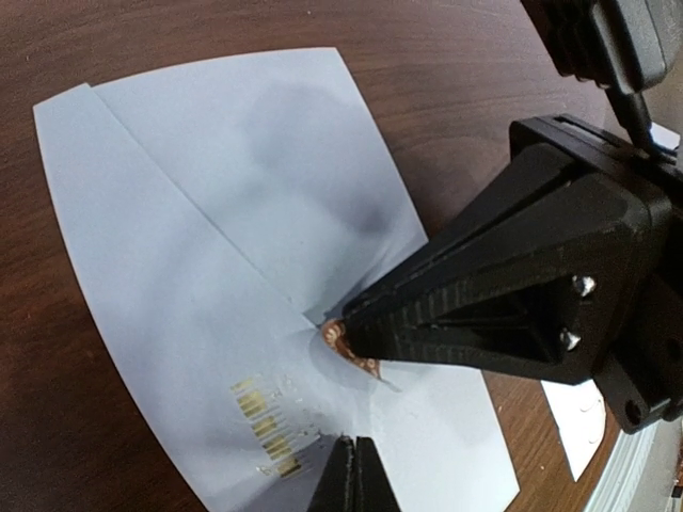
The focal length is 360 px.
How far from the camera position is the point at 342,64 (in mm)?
127

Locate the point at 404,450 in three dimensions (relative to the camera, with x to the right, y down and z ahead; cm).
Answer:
(1.9, 6.4, 11.3)

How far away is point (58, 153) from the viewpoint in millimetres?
72

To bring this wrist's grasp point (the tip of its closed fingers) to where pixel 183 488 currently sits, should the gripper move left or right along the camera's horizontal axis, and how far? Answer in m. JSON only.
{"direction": "left", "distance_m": 0.047}

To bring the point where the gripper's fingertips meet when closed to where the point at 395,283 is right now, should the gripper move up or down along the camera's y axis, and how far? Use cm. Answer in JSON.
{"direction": "up", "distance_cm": 4.9}

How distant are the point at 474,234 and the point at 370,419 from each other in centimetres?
6.6

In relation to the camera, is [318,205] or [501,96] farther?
[501,96]

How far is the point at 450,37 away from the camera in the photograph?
0.175 metres

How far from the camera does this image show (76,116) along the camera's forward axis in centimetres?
7.5

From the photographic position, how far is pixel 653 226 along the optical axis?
60mm

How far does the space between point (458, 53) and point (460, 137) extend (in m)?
0.063

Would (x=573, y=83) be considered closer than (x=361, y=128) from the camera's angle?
No

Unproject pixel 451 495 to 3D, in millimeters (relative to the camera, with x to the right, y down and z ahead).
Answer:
(41, 93, 122)

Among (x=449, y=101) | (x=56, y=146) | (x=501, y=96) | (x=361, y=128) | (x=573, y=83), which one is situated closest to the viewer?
(x=56, y=146)

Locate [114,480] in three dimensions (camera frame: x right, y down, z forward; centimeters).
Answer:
(-6.2, 5.6, 6.9)

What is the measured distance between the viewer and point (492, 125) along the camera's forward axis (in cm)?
17.7

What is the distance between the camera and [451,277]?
8.3 centimetres

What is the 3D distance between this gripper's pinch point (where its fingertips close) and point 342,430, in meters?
0.011

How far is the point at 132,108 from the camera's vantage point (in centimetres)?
8.4

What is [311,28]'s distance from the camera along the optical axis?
123mm

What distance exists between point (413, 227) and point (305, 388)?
0.069m

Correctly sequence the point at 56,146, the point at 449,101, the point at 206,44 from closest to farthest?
the point at 56,146 < the point at 206,44 < the point at 449,101

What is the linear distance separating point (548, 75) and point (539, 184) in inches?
9.95

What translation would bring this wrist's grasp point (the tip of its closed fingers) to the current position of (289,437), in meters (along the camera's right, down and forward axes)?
(-0.019, -0.004, 0.002)

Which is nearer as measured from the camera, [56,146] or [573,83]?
[56,146]

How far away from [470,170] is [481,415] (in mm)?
111

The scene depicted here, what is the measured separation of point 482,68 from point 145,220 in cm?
20.1
